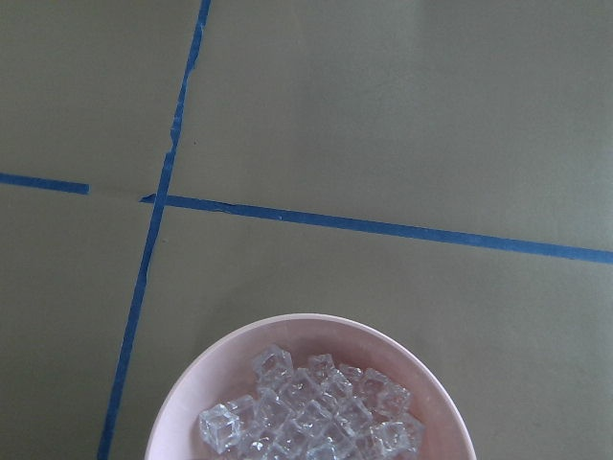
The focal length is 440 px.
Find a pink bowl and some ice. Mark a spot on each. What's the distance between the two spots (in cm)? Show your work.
Pink bowl: at (220, 376), depth ≈ 31.8 cm
Ice: at (220, 425), depth ≈ 31.9 cm
Offset in the image plane ≈ 3.6 cm
Depth offset = 31.9 − 31.8 = 0.1 cm
Total distance = √(offset in the image plane² + depth offset²) = √(3.6² + 0.1²) = 3.6 cm
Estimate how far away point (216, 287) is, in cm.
38.8
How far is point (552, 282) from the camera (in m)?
0.364
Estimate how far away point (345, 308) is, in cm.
37.4
